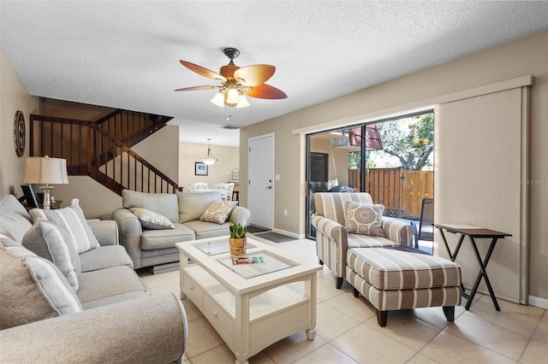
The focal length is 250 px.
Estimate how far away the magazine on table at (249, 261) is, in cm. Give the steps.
Edges: (231, 261), (263, 259)
Real size ≈ 24.0 cm
Apparent size = √((263 − 231)² + (261 − 259)²) = 32 px
Distance from the camera = focal length × real size / apparent size = 250 × 24.0 / 32 = 187.5 cm
